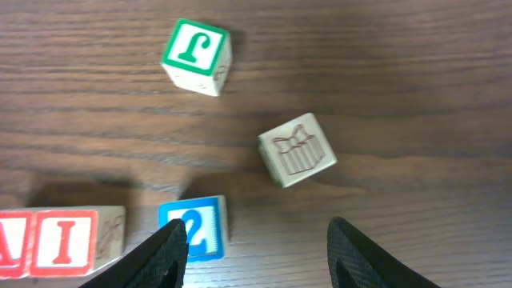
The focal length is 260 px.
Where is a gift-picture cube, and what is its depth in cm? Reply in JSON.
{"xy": [196, 57], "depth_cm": 14.0}
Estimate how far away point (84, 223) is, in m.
0.124
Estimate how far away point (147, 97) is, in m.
0.167
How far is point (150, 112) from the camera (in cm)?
16.5
